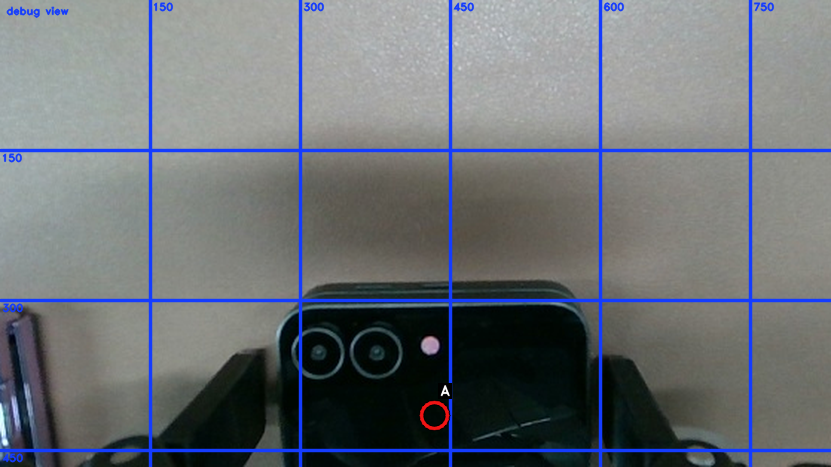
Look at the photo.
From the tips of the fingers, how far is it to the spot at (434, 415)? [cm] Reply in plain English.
roughly 3.3 cm
